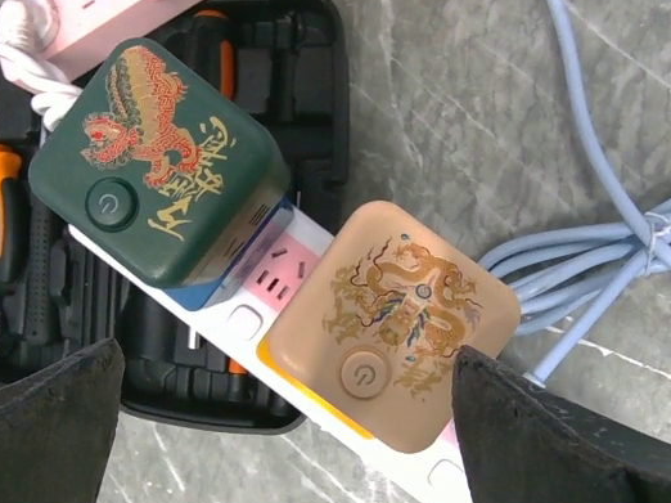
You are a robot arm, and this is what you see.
Horizontally in the frame, is the hand to the right or left of the white power strip?
A) left
B) right
Answer: B
If a person carried the white power strip to the dark green cube plug, would they be moving it farther from the camera or closer to the camera?
A) farther
B) closer
Answer: B
How should the gripper move laterally to back off from the dark green cube plug: to the right or to the left?
A) left
B) right
Answer: B
Direction in the image for moving the white power strip to the dark green cube plug? Select up or down.
A) up
B) down
Answer: A
